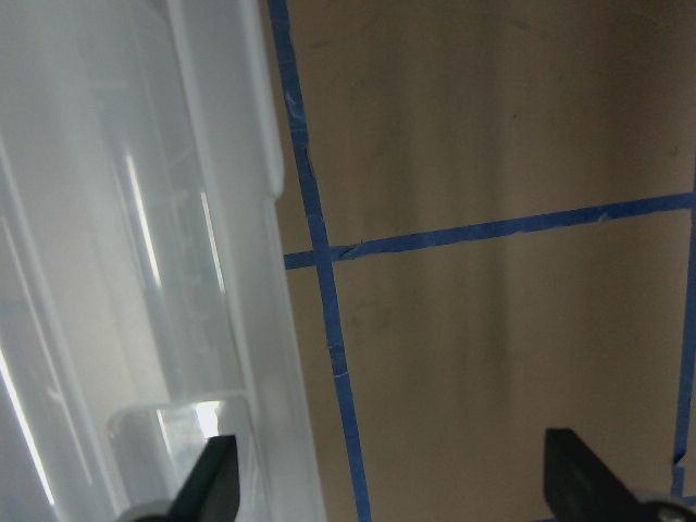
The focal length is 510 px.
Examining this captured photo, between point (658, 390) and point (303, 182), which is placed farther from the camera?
point (658, 390)

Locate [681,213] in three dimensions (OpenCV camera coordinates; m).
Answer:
(0.206, -0.030, 0.314)

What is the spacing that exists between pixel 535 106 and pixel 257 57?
0.159m

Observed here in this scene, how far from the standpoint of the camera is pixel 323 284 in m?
0.319

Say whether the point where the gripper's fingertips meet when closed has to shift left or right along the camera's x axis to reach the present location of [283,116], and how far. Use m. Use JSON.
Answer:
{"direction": "left", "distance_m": 0.050}

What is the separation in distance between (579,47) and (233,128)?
199mm

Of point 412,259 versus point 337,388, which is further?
point 337,388

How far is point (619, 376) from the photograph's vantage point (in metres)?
0.349

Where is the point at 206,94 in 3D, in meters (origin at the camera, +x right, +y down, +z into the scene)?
(-0.080, -0.092, 0.280)

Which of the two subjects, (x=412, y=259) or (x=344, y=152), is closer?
(x=344, y=152)

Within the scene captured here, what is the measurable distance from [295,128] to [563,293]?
0.199m

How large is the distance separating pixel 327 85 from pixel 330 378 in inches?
7.33

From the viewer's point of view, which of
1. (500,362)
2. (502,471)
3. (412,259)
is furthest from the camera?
(502,471)

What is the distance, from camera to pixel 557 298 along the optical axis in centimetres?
32.8

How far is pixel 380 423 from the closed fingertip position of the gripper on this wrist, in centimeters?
20.0

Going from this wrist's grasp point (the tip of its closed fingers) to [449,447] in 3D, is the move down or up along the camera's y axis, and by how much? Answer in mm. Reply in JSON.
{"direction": "down", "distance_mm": 76}

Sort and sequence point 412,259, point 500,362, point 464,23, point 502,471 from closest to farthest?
point 464,23
point 412,259
point 500,362
point 502,471

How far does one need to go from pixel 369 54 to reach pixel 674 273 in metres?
0.239

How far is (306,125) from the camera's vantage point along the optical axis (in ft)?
0.946

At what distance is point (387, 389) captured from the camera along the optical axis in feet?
1.129

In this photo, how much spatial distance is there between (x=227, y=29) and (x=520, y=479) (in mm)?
358

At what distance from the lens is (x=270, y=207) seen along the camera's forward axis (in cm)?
30.2

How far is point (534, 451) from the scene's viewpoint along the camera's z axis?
14.39 inches

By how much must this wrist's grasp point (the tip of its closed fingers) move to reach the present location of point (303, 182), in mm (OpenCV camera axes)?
(-39, -104, 138)

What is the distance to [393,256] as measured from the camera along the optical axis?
31.5cm

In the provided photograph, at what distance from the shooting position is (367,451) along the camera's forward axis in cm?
35.9

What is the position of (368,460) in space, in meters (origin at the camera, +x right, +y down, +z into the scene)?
(0.013, 0.143, 0.362)
